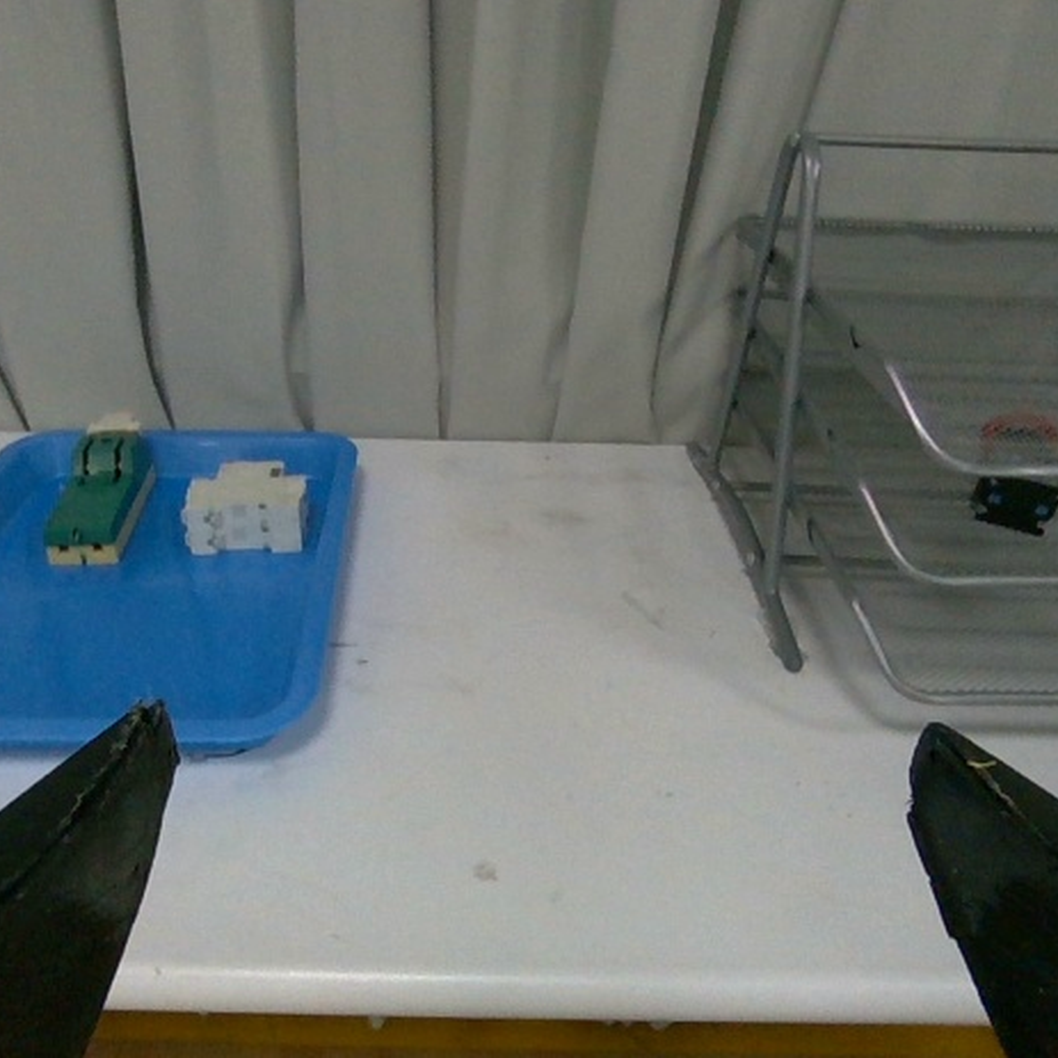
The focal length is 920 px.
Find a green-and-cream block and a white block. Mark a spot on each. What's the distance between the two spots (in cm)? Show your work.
Green-and-cream block: at (99, 503), depth: about 60.8 cm
White block: at (245, 513), depth: about 59.6 cm
Difference in the image plane: about 10.1 cm
Depth difference = 60.8 - 59.6 = 1.2 cm
Total distance = sqrt(difference in the image plane^2 + depth difference^2) = sqrt(10.1^2 + 1.2^2) = 10.2 cm
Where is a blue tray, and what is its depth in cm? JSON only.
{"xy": [60, 624], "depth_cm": 54.8}
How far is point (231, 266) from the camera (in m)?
0.671
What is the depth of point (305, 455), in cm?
69.1
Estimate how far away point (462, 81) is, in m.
0.599
